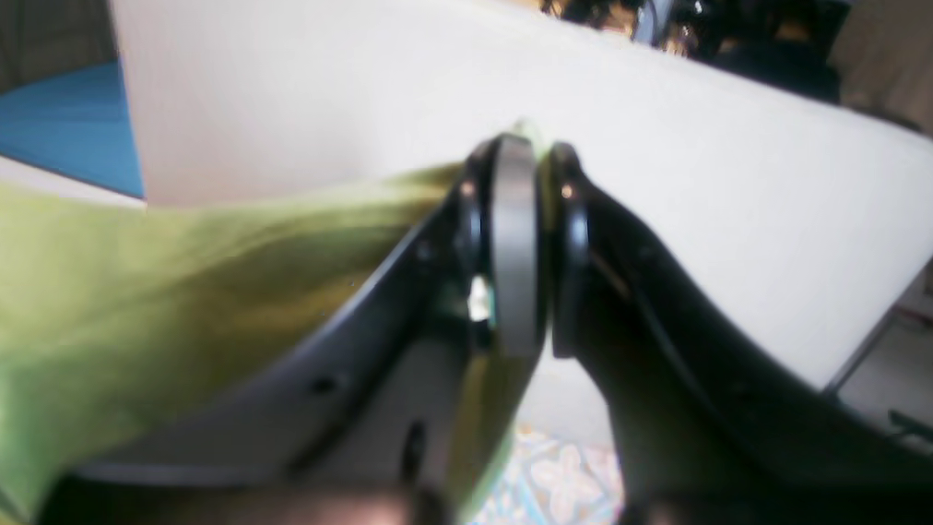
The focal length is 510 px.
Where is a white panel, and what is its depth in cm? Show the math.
Location: (402, 76)
Edge pixels: (117, 39), (918, 274)
Apparent size = sqrt((918 - 117)^2 + (274 - 39)^2) = 835 px
Real size ≈ 70.9 cm
Depth = focal length * real size / apparent size = 510 * 70.9 / 835 = 43.3 cm
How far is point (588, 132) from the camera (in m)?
0.402
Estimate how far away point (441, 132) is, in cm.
42.8
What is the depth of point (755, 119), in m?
0.371
